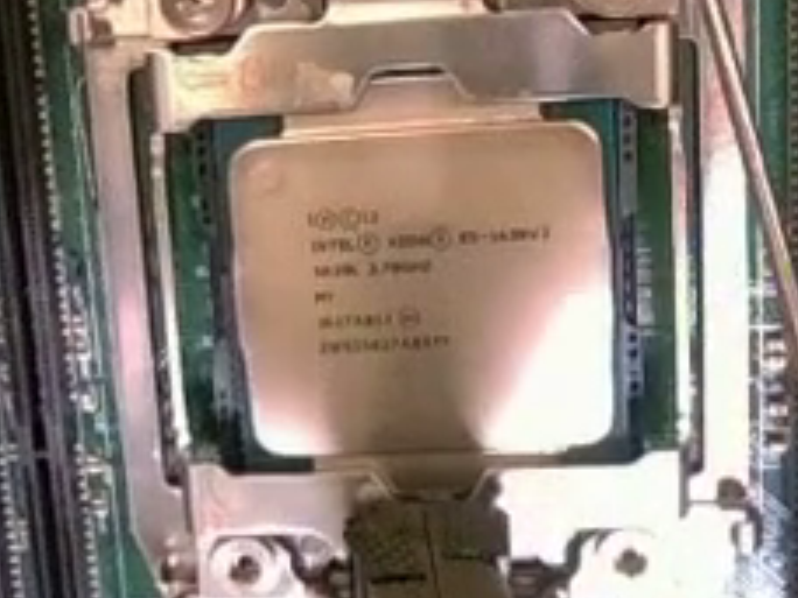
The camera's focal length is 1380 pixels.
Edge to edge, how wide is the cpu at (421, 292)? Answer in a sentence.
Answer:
The width across the cpu at (421, 292) works out to 44 mm.
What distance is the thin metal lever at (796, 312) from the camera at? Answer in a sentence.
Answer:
The depth of the thin metal lever at (796, 312) is 160 mm.
